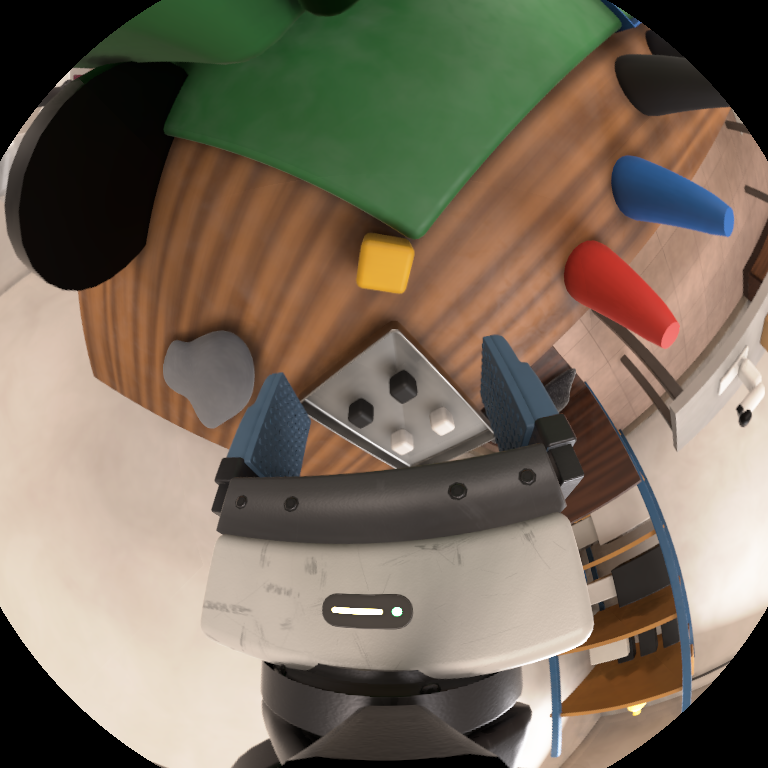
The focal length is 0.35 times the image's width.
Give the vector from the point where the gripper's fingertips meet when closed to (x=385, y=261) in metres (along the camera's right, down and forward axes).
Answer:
(0.001, -0.122, 0.118)

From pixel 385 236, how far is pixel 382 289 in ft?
0.206

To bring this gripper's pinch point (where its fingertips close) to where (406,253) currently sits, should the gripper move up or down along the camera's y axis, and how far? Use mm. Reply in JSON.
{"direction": "up", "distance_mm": 129}

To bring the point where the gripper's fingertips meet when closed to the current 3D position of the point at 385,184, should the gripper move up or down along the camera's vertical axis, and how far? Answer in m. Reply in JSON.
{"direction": "up", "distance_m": 0.198}

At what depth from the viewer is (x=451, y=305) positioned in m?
0.340

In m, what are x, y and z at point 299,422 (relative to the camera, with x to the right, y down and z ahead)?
(-0.044, 0.020, 0.133)

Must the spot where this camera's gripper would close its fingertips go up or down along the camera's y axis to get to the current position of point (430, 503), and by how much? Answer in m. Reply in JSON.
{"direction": "down", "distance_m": 0.028}

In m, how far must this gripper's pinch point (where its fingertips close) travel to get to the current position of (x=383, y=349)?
0.257

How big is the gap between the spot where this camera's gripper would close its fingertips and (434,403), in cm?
34.1

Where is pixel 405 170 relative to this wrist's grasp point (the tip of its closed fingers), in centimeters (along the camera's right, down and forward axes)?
(2.0, -21.0, 7.3)

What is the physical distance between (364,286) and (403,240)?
0.225 feet

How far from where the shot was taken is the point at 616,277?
0.213 meters

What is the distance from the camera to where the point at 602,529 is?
50.80 inches

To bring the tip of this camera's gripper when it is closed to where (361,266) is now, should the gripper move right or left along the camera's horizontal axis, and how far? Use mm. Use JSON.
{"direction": "left", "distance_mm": 24}

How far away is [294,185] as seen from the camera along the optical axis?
0.759 ft

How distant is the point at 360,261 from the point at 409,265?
50 mm

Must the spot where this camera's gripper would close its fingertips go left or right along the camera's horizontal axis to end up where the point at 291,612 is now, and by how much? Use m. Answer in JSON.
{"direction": "left", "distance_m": 0.021}

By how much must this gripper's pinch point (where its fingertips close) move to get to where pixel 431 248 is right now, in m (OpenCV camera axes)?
(0.056, -0.162, 0.157)

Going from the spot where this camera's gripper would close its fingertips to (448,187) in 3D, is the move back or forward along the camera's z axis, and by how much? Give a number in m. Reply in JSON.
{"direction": "forward", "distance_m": 0.083}

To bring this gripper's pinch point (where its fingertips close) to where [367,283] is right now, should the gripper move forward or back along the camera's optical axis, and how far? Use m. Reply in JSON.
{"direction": "forward", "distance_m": 0.134}
